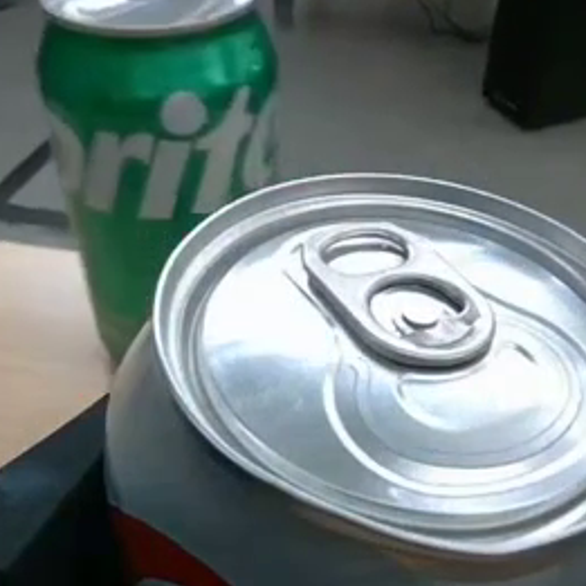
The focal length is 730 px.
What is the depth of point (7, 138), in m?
2.03
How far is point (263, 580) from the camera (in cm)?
6.7
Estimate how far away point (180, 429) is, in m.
0.07
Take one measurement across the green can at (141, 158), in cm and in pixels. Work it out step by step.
Real span ~ 6.1 cm
Edges: (59, 174), (276, 132)
Apparent span = sqrt((276 - 59)**2 + (174 - 132)**2) = 221 px
